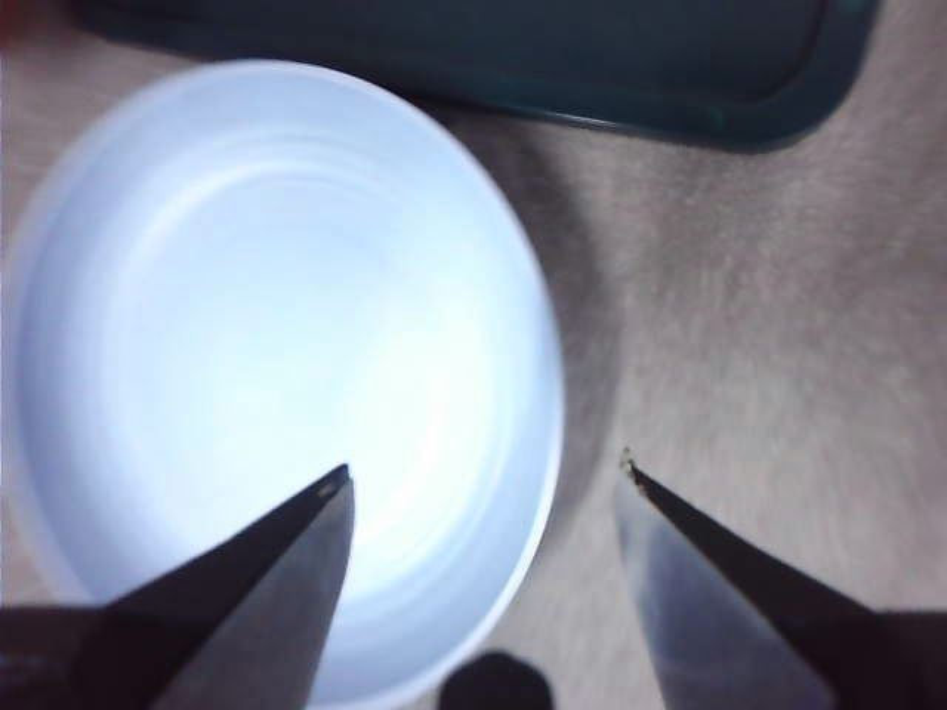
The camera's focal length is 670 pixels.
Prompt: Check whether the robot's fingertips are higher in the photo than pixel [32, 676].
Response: yes

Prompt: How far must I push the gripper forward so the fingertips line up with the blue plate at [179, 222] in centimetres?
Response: 12.5 centimetres

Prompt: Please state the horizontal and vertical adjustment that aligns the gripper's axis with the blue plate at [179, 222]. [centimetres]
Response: 10.5 centimetres to the left and 3.1 centimetres up

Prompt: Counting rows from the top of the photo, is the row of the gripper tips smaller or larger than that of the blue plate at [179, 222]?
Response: larger

